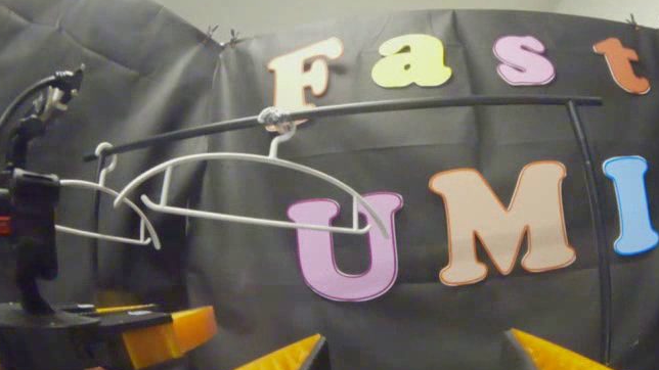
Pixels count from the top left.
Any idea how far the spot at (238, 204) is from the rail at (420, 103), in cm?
65.1 centimetres
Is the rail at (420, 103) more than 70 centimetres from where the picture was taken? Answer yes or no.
no
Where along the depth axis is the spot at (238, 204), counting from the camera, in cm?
92.9 centimetres
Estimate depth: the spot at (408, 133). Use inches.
33.0 inches
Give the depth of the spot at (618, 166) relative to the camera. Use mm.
631 millimetres
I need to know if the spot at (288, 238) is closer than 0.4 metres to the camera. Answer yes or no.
no
